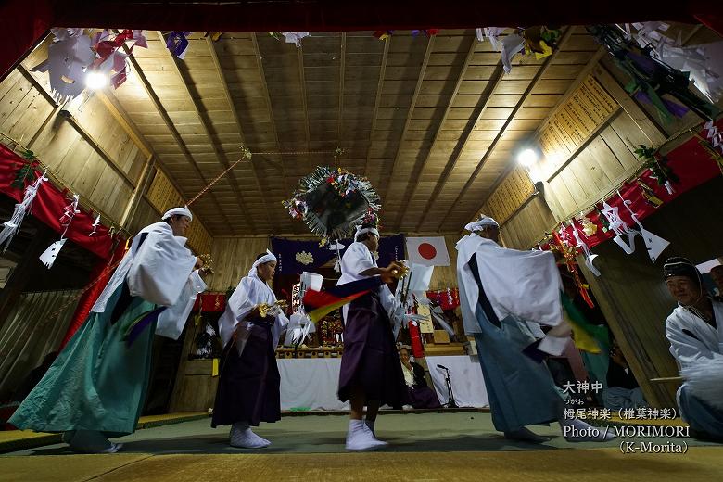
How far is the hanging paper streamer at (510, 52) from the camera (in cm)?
235.4
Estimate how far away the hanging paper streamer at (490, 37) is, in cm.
270.0
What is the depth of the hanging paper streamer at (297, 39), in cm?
275.2
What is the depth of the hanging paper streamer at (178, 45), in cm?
300.7
